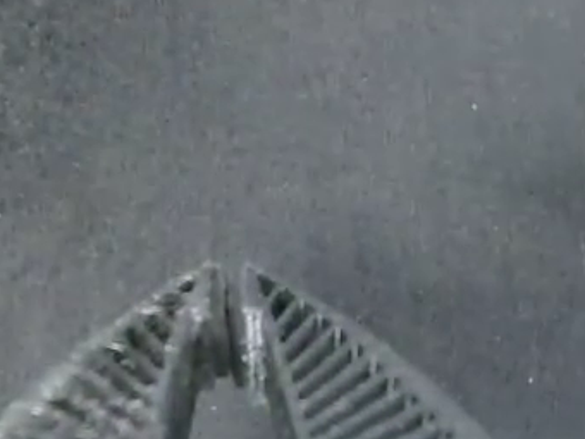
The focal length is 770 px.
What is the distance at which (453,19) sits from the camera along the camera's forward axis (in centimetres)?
20.8

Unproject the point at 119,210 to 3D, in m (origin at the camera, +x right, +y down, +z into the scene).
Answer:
(-0.039, -0.002, 0.176)

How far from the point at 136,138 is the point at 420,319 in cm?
7.9

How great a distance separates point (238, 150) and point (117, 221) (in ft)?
0.11

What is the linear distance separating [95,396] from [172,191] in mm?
83

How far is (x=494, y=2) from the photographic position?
21.2 cm

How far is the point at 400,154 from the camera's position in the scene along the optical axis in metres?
0.19

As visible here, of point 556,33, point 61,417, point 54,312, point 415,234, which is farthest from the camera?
point 556,33

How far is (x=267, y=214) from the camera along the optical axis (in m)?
0.18

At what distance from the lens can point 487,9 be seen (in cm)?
21.1

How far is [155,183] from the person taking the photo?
0.587ft

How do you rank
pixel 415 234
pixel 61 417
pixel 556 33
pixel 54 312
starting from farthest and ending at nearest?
1. pixel 556 33
2. pixel 415 234
3. pixel 54 312
4. pixel 61 417

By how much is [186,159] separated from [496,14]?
0.10 metres

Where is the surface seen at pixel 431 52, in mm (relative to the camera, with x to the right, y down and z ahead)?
(37, -44, 204)

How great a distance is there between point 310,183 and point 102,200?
0.05 m

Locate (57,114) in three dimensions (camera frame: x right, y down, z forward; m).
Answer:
(-0.054, -0.024, 0.179)

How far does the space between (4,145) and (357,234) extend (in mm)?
83

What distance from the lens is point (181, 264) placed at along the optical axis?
0.572ft

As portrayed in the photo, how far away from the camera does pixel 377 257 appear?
7.27 inches

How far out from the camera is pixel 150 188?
0.586 ft

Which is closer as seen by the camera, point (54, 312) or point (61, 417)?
point (61, 417)

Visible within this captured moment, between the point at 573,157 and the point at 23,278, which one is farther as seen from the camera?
the point at 573,157
